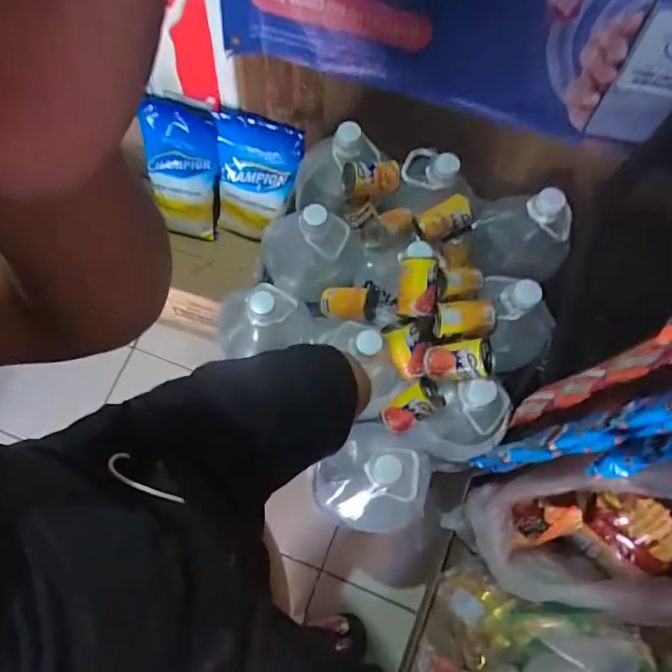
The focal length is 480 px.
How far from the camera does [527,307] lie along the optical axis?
79.2cm

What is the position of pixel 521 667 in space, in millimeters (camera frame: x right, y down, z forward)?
(232, 422, 601)

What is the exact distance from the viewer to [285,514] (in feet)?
3.175

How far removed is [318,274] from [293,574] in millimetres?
620

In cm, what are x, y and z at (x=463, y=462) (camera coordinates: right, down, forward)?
(20.3, 20.8, 79.3)

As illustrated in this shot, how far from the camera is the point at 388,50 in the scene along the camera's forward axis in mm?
791

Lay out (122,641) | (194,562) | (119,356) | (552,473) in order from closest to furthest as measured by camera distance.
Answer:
1. (122,641)
2. (194,562)
3. (552,473)
4. (119,356)

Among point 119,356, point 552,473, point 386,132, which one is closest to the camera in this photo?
point 552,473

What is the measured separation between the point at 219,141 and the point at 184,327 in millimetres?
406

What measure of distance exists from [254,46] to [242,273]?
532mm

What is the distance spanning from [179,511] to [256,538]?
4.33 inches

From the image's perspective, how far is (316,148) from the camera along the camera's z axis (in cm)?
96.2

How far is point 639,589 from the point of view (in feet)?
1.953

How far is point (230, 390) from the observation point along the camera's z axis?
564mm

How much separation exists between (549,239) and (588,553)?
502 mm

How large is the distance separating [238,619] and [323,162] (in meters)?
0.790

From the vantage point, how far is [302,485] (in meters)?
0.947

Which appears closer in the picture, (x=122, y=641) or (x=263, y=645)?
(x=122, y=641)

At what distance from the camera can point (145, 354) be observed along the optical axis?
109.0 cm

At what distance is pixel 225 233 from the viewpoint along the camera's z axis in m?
1.204

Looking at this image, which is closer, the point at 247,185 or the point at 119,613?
the point at 119,613

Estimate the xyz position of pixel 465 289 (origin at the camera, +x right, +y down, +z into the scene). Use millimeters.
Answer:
(188, -66, 765)

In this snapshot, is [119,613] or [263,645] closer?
[119,613]
